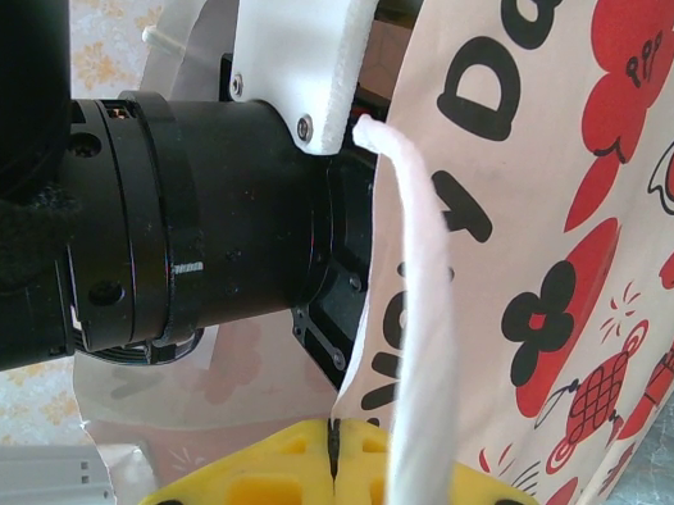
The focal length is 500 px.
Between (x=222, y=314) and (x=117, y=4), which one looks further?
(x=117, y=4)

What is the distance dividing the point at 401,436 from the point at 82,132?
0.08 metres

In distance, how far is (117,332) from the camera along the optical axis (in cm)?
10.0

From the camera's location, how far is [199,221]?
0.10 meters

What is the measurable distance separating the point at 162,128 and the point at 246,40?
0.04 metres

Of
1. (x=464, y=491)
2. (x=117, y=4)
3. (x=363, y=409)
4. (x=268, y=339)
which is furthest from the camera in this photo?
(x=117, y=4)

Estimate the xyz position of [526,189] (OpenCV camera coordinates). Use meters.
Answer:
(0.045, -0.015, 0.119)

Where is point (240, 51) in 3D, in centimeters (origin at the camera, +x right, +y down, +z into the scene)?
(-2.6, -5.5, 13.7)

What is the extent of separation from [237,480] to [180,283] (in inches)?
1.74

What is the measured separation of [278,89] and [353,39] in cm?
2.8

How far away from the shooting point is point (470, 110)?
0.344 ft

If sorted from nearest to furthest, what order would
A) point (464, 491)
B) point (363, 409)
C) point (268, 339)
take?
point (464, 491), point (363, 409), point (268, 339)

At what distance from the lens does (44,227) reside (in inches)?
3.16

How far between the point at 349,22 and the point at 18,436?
840 millimetres

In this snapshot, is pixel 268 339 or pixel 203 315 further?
pixel 268 339

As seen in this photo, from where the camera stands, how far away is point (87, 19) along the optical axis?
60.5 cm

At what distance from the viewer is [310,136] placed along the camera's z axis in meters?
0.11

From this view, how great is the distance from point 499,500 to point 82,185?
0.276 ft

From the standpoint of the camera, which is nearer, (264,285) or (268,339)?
(264,285)

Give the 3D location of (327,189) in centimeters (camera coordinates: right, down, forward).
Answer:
(-0.2, -1.5, 11.7)

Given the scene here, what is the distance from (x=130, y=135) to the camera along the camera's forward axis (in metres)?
0.10

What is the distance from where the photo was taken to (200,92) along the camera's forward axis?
18.7 centimetres

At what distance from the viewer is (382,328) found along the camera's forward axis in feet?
0.34
